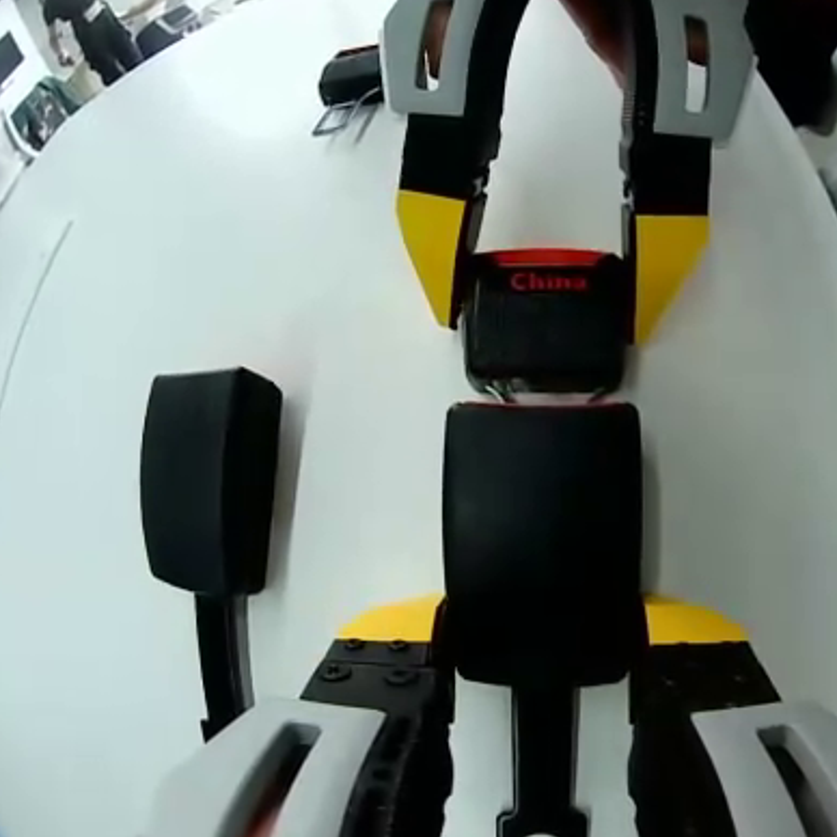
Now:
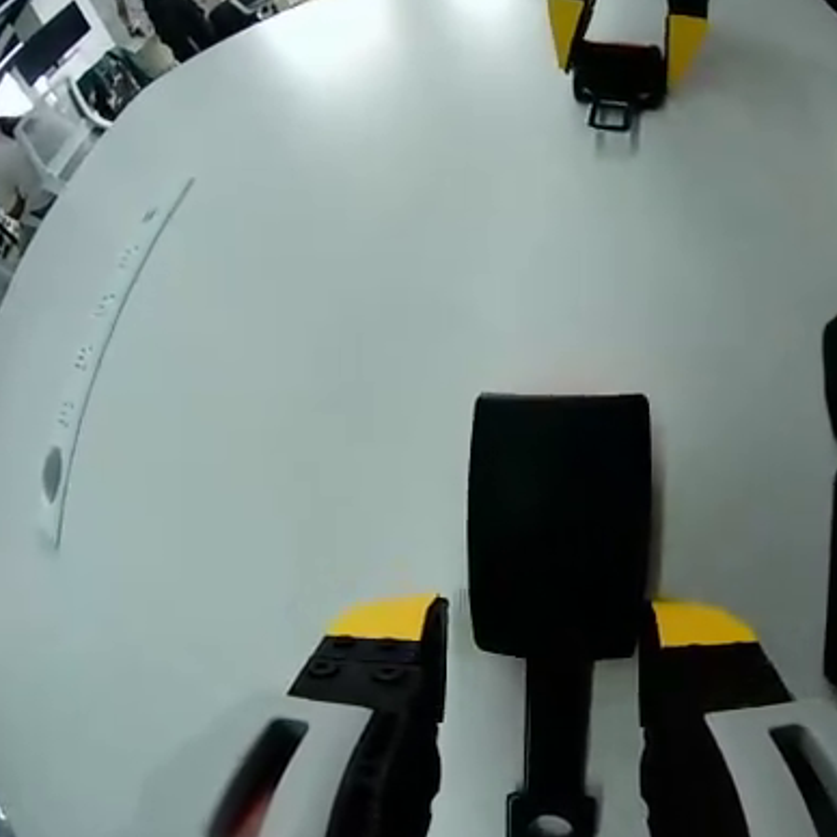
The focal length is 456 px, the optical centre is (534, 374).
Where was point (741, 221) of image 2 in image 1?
hidden
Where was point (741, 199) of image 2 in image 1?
hidden
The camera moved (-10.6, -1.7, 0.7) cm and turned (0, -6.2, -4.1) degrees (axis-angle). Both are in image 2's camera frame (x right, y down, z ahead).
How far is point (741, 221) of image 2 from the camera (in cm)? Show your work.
In image 1: hidden, so can't triangulate
Depth by eye ≈ 18.0 cm
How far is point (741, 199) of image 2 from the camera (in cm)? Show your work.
In image 1: hidden, so can't triangulate
Depth by eye ≈ 18.4 cm
